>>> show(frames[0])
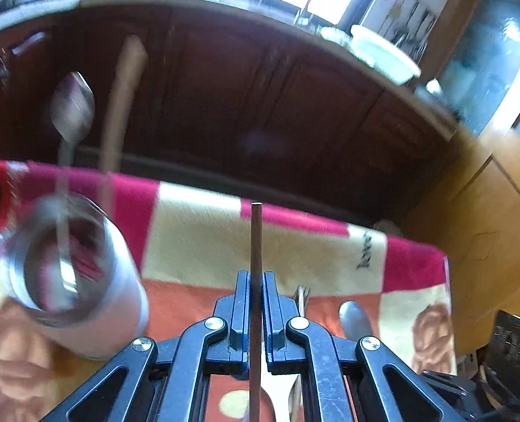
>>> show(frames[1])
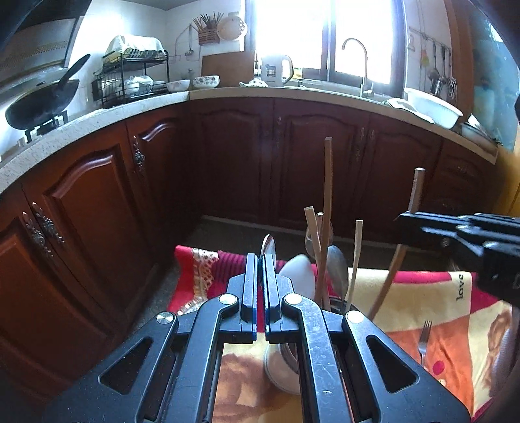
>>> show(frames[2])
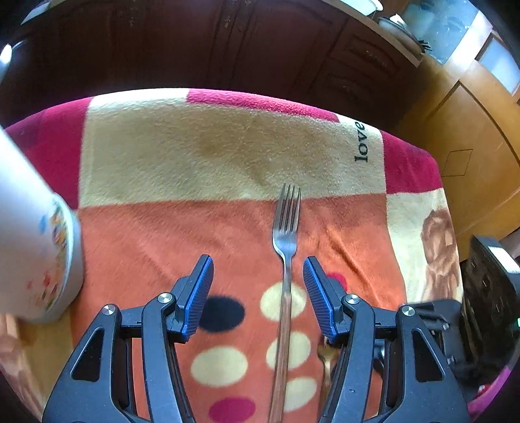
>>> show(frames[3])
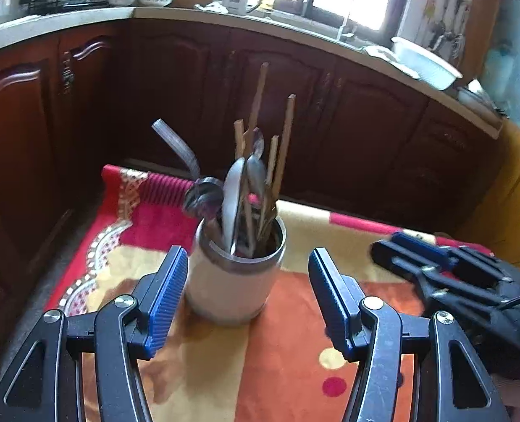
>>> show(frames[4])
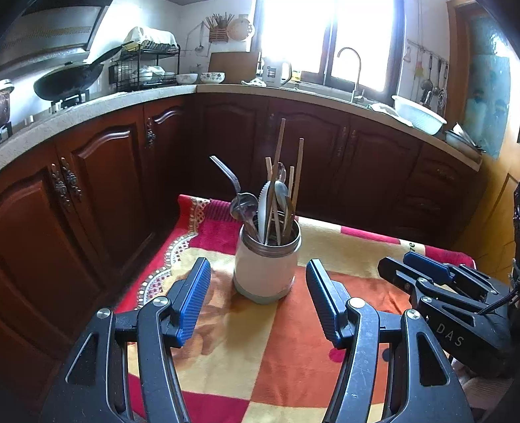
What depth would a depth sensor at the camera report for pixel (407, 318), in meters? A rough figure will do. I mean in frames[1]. 0.23
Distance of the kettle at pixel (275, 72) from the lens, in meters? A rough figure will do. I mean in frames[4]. 1.11
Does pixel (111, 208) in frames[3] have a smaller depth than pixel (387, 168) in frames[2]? No.
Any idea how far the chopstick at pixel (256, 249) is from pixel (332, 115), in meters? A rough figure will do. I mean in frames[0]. 0.88
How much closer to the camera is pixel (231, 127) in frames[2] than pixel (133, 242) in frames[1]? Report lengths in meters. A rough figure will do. 0.48
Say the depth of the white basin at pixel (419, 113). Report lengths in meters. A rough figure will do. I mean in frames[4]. 0.75
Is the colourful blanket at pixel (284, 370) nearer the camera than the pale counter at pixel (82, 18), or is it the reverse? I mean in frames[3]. colourful blanket
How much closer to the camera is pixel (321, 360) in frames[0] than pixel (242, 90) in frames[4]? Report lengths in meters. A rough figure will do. 0.82
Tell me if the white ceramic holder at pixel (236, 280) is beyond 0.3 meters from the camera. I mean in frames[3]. No.
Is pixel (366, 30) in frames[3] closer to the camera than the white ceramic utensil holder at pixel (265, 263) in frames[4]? No.
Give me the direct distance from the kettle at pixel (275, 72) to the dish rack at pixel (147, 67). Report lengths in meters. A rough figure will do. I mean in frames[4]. 0.81
